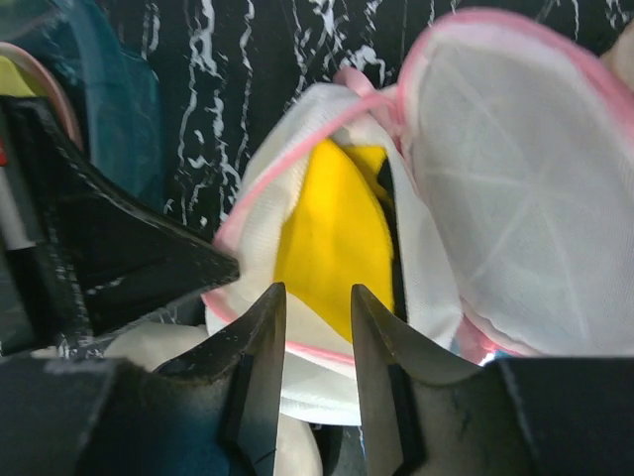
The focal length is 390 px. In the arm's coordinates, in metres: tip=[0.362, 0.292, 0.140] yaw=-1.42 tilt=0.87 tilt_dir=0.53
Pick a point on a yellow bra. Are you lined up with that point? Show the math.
Yellow bra: at (335, 243)
Where the gripper would land if lowered straight down: (364, 270)
Offset right in the picture ≈ -0.016 m
Offset up in the picture ≈ 0.014 m
Picture right, in the arm's axes = (cos(yaw), sin(yaw)) = (cos(-1.42), sin(-1.42)) = (0.150, -0.989)
Picture up, in the arm's axes = (-sin(yaw), cos(yaw)) = (0.989, 0.150)
Move = offset right × picture right + offset up × picture up = -0.016 × (0.150, -0.989) + 0.014 × (0.989, 0.150) = (0.011, 0.018) m
Goal = tip + move = (0.362, 0.292) + (0.011, 0.018) = (0.373, 0.310) m
Length of the move = √(0.011² + 0.018²) = 0.021 m
Lined up (within 0.02 m)? 0.021 ≥ 0.02, so no
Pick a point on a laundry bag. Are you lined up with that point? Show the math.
Laundry bag: at (502, 124)
Where the gripper would land if lowered straight down: (364, 270)
Offset right in the picture ≈ 0.065 m
Offset up in the picture ≈ 0.075 m
Picture right, in the arm's axes = (cos(yaw), sin(yaw)) = (cos(-1.42), sin(-1.42)) = (0.150, -0.989)
Picture up, in the arm's axes = (-sin(yaw), cos(yaw)) = (0.989, 0.150)
Move = offset right × picture right + offset up × picture up = 0.065 × (0.150, -0.989) + 0.075 × (0.989, 0.150) = (0.084, -0.053) m
Goal = tip + move = (0.362, 0.292) + (0.084, -0.053) = (0.446, 0.239) m
Length of the move = √(0.084² + (-0.053)²) = 0.099 m
Lined up (within 0.02 m)? 0.099 ≥ 0.02, so no
